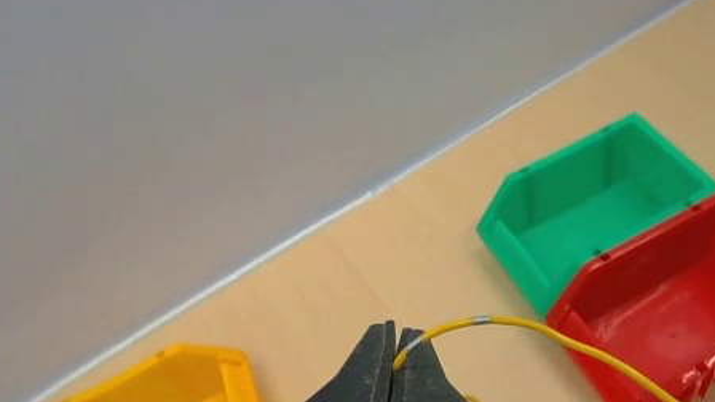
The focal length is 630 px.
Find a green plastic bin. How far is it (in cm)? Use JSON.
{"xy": [581, 201], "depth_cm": 62.2}
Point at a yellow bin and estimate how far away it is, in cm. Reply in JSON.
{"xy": [190, 398], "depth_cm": 56.6}
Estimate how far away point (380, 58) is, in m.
0.607
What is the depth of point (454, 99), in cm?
69.2
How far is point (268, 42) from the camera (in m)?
0.536
